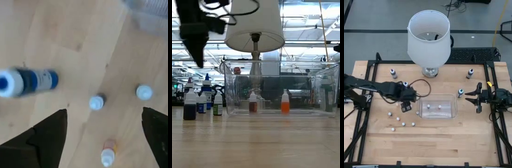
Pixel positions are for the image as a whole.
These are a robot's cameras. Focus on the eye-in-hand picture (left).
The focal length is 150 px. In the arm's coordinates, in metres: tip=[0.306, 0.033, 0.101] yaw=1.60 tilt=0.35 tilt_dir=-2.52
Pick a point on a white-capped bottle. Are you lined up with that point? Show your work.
White-capped bottle: pixel (96, 102)
Going straight down, the gripper lands at: (112, 93)
Error right in the picture ≈ -0.019 m
Error up in the picture ≈ -0.008 m
Picture right, in the arm's axes = (cos(yaw), sin(yaw)) = (cos(1.60), sin(1.60)) = (-0.029, 1.000)
Picture up, in the arm's axes = (-sin(yaw), cos(yaw)) = (-1.000, -0.029)
Move = error right × picture right + error up × picture up = -0.019 × (-0.029, 1.000) + (-0.008) × (-1.000, -0.029) = (0.009, -0.019) m
Goal = tip + move = (0.306, 0.033) + (0.009, -0.019) = (0.315, 0.014) m
Distance to move = √(0.009² + (-0.019)²) = 0.021 m
Lined up (within 0.02 m)? 0.021 ≥ 0.02, so no
